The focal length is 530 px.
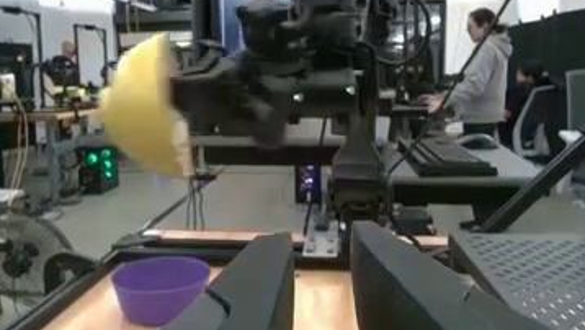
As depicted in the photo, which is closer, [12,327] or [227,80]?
[227,80]

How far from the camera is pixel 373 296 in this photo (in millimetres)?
90

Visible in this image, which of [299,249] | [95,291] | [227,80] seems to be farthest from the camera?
[299,249]

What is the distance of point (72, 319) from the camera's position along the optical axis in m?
0.625

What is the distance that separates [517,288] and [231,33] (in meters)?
0.967

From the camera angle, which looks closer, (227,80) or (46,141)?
(227,80)

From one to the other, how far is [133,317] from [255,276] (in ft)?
1.905

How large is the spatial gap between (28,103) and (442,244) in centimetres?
471.1

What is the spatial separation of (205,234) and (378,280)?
86.2 centimetres

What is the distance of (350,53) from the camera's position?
0.558 m

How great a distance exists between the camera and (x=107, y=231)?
4.169 m

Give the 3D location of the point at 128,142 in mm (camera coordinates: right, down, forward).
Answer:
(-121, -16, 383)

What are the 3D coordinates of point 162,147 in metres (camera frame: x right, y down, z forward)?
(-0.094, -0.012, 0.376)

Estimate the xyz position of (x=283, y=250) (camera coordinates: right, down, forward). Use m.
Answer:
(-0.002, 0.015, 0.091)

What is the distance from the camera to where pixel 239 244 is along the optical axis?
0.862 metres

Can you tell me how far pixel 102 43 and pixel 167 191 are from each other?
6.339ft

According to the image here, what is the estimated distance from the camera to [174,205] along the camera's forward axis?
4574 mm

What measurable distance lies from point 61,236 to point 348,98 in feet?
7.790

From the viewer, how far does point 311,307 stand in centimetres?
65.7

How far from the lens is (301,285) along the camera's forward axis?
0.727 meters

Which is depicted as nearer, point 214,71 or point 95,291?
point 214,71

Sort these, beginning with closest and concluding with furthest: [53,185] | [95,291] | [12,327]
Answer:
[12,327] < [95,291] < [53,185]

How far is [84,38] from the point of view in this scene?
5713 mm
